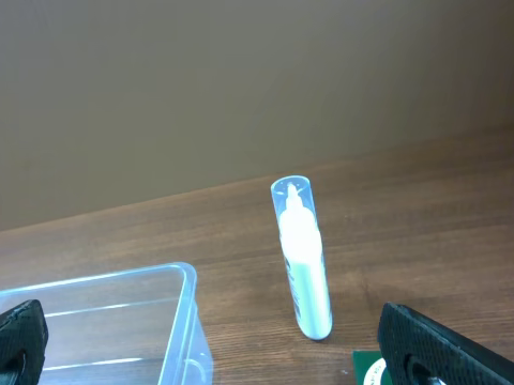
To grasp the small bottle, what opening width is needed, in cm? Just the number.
2.8
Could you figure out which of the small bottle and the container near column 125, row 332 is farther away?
container
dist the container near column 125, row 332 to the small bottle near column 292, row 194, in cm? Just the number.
20.1
